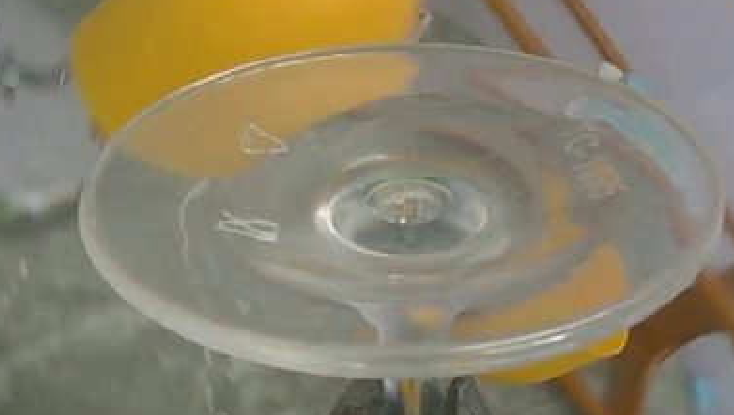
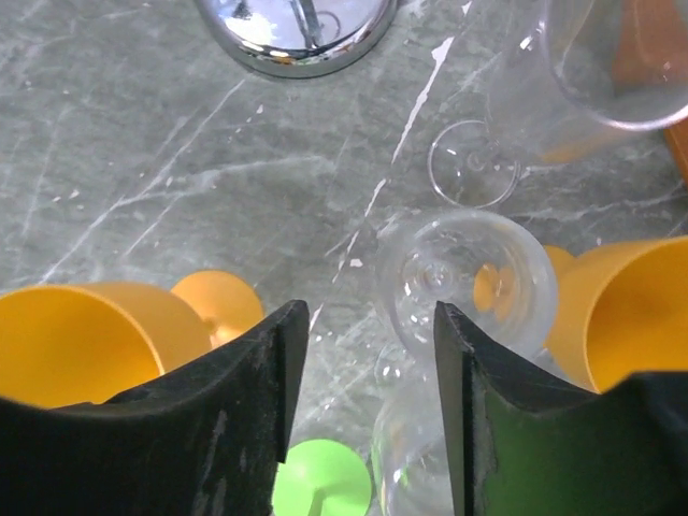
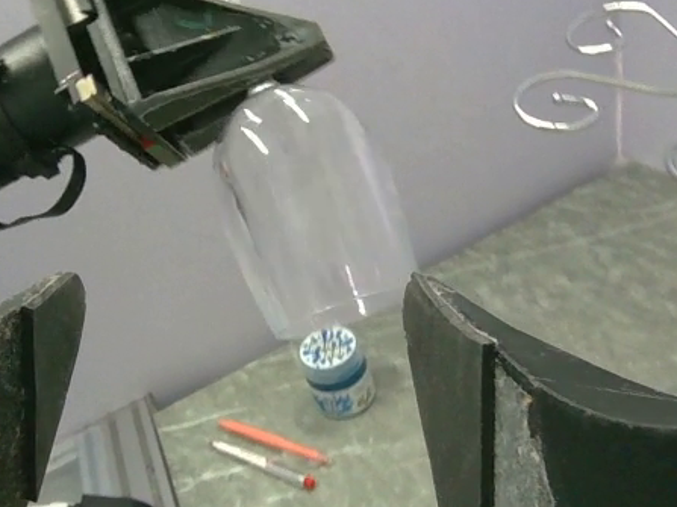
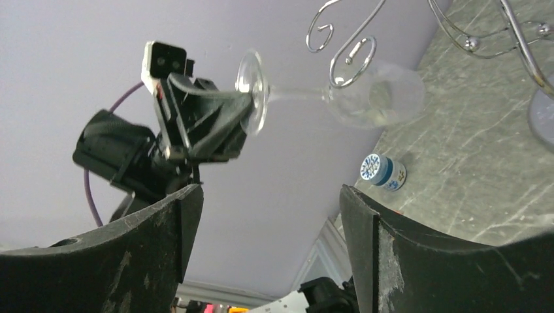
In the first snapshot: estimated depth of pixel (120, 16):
10.3 inches
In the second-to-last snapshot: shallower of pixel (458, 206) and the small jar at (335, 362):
the small jar at (335, 362)
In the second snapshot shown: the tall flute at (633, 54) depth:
5.0 inches
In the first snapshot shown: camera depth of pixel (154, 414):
17.1 inches
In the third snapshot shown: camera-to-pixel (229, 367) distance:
31.5 inches
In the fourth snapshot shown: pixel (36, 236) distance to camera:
25.0 inches
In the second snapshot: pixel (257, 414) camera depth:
3.7 inches
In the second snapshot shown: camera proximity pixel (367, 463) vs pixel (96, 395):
pixel (96, 395)
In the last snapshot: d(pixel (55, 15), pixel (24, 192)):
14.7 inches
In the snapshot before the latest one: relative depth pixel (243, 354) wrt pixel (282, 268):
22.0 inches
